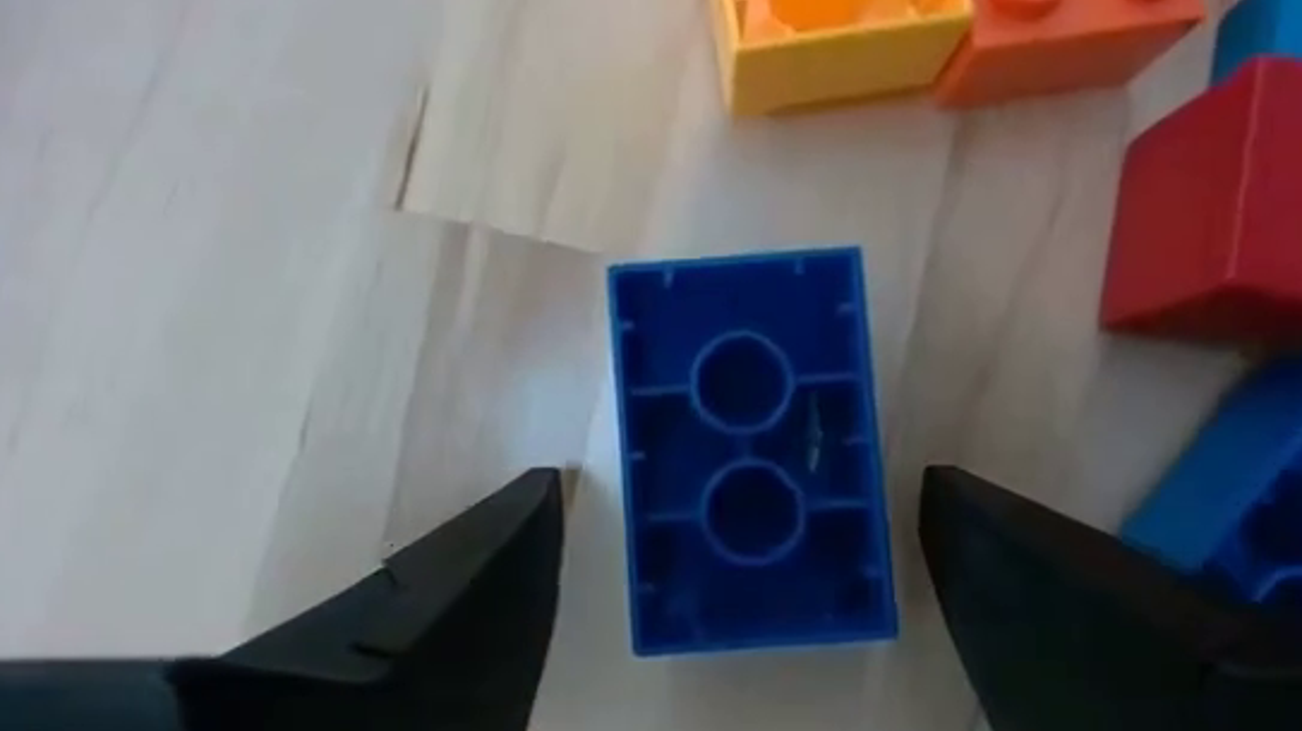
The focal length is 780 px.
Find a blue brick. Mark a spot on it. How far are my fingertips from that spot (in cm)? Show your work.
Where the fingertips would meet: at (740, 506), depth ≈ 11.0 cm
Blue brick: at (756, 446), depth ≈ 10.0 cm
Ahead = object depth − fingertip depth = 10.0 − 11.0 = -1.0 cm
Right of the fingertips ≈ 0.1 cm
Down from the fingertips ≈ -0.9 cm
Total distance = √(ahead² + right² + down²) = √((-1.0)² + 0.1² + (-0.9)²) = 1.3 cm
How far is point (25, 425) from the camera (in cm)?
11.9
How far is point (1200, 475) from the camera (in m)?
0.11
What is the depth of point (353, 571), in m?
0.12
